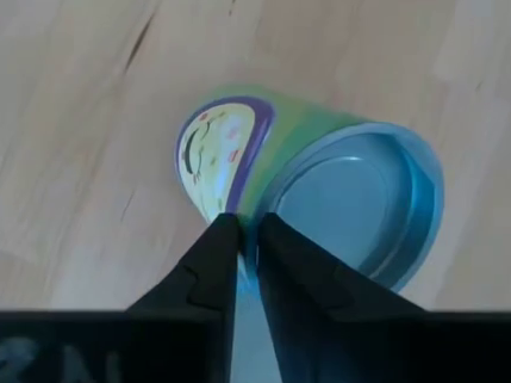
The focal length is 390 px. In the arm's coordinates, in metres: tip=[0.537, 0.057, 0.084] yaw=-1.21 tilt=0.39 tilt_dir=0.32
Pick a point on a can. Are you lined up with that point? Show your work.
Can: at (291, 158)
Spot straight below the gripper: (224, 213)
Offset right in the image ~ 0.012 m
Offset up in the image ~ 0.022 m
Image right, in the arm's axes = (cos(yaw), sin(yaw)) = (cos(-1.21), sin(-1.21)) = (0.353, -0.936)
Image up, in the arm's axes = (-sin(yaw), cos(yaw)) = (0.936, 0.353)
Move = offset right * image right + offset up * image up = 0.012 * (0.353, -0.936) + 0.022 * (0.936, 0.353) = (0.025, -0.003) m
New position = tip + move = (0.537, 0.057) + (0.025, -0.003) = (0.562, 0.054) m
Length of the move = sqrt(0.025**2 + (-0.003)**2) = 0.025 m
Lined up (within 0.02 m)? 0.025 >= 0.02, so no
